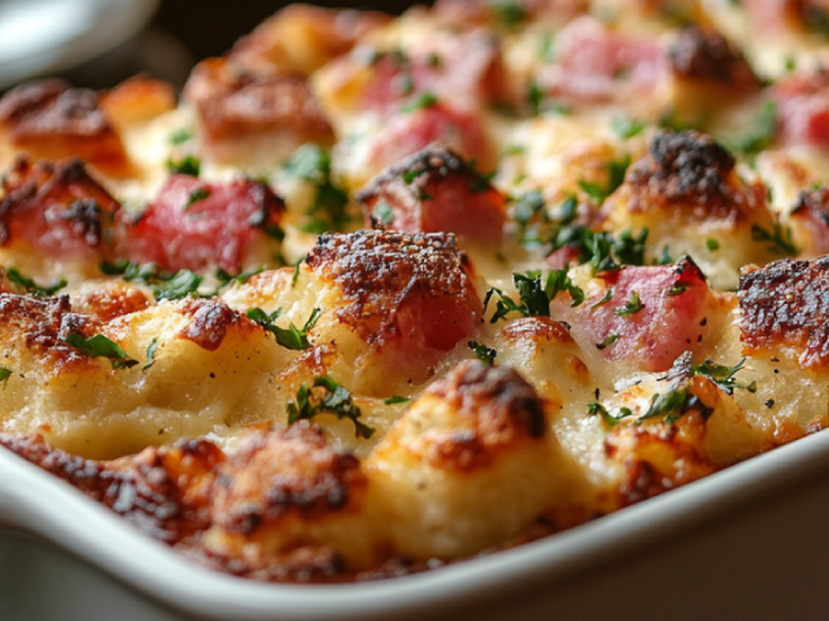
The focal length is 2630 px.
In camera coordinates, the chopped parsley garnish located at (533, 294) has a depth of 0.494 metres.
Along the camera's viewing axis, the surface at (447, 520) is 0.427 metres out.
The surface at (775, 501) sits 0.438 metres from the camera.
